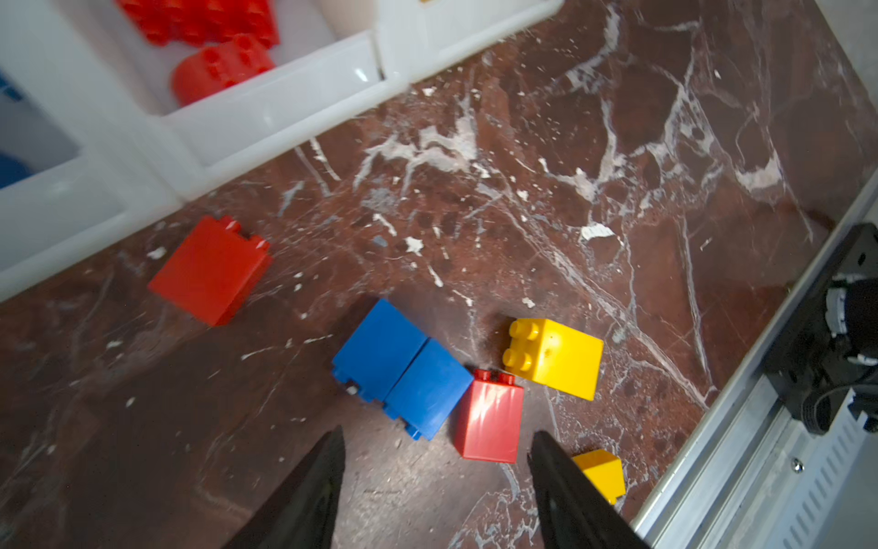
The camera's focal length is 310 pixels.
teleop here, will the blue lego at (431, 387) fit between the pads at 0.02 metres open? Write 1 for yes and 0 for no. -> 0
Before I do anything, I need to know how wide the yellow square plastic brick at (553, 355) is. I need it in metres. -> 0.031
Could you estimate how far the yellow square plastic brick at (553, 355) is from the camera? I need it in metres. -> 0.165
